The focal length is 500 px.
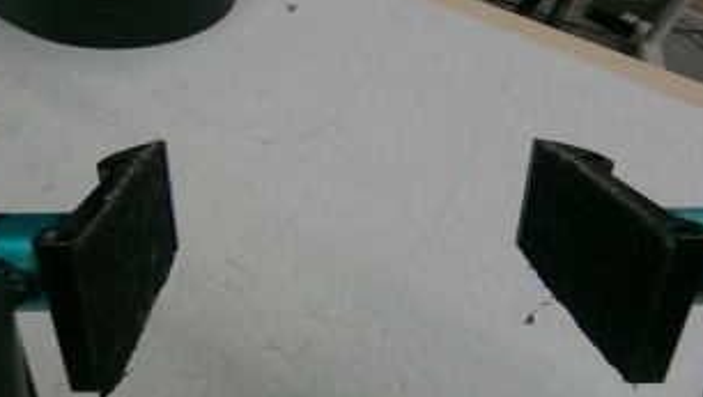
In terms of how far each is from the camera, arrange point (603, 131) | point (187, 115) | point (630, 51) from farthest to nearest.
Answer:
point (630, 51) → point (603, 131) → point (187, 115)

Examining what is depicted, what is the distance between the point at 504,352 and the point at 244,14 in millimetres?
247

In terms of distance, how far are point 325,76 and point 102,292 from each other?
8.95 inches

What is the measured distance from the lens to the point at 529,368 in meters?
0.19

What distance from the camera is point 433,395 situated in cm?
17.3

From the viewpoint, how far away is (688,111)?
0.33 m

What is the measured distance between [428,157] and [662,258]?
0.18 meters

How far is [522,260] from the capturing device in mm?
221

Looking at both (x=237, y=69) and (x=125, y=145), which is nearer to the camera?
(x=125, y=145)

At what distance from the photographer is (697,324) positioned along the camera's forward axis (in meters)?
0.22

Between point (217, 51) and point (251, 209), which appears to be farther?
point (217, 51)

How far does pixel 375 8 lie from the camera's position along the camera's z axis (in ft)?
1.14

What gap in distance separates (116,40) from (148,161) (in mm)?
206

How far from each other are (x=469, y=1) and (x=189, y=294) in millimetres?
315

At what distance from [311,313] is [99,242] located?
119 mm

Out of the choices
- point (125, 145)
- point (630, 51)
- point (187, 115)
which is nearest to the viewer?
point (125, 145)

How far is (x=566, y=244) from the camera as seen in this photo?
4.04 inches

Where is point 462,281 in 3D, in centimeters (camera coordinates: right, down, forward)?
(4.5, 3.4, 20.8)

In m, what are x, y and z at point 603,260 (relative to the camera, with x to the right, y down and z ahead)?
(0.044, 0.011, 0.092)

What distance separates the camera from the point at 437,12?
1.183ft

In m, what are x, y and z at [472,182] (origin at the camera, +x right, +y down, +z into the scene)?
(0.058, -0.008, 0.249)

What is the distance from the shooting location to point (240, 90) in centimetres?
26.3

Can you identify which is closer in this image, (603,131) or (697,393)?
(697,393)
